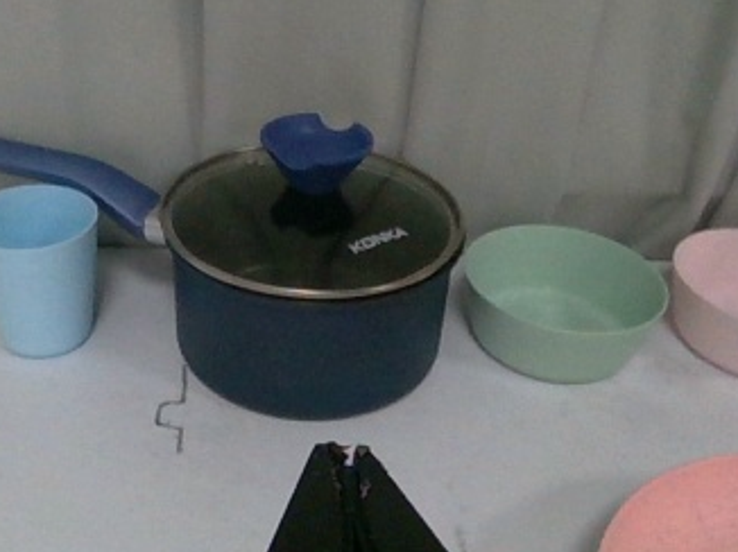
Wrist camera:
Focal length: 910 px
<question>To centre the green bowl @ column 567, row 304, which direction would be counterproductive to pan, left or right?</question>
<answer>left</answer>
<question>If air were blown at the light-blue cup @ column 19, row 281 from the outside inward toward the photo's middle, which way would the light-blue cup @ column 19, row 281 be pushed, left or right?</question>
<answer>right</answer>
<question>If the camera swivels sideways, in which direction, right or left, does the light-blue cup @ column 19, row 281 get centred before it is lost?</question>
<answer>left</answer>
